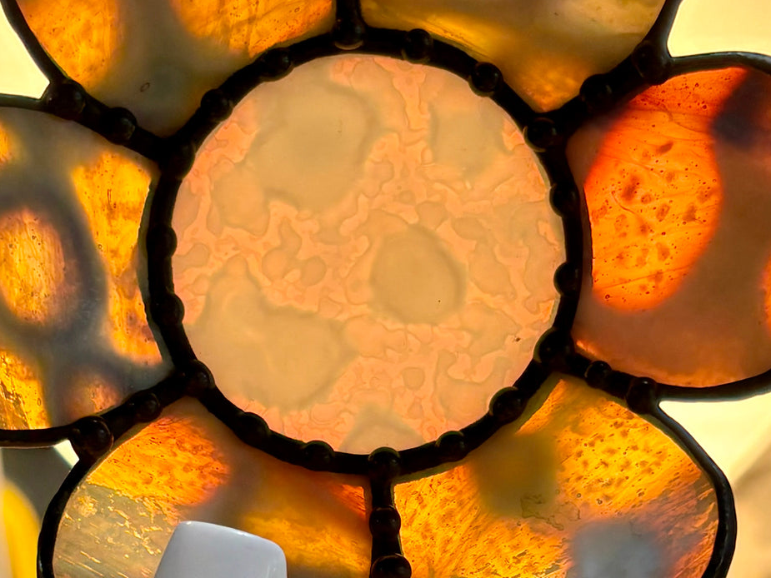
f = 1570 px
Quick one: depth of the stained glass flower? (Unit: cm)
It's roughly 14.9cm from the lens.
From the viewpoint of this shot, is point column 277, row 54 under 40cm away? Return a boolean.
true
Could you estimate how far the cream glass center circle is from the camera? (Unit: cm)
It's 14.9cm away.
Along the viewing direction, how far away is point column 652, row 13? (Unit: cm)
It's roughly 14.3cm from the lens.
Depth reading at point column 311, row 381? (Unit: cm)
The camera is 15.0cm from point column 311, row 381.
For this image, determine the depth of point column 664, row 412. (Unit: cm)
The depth is 14.9cm.
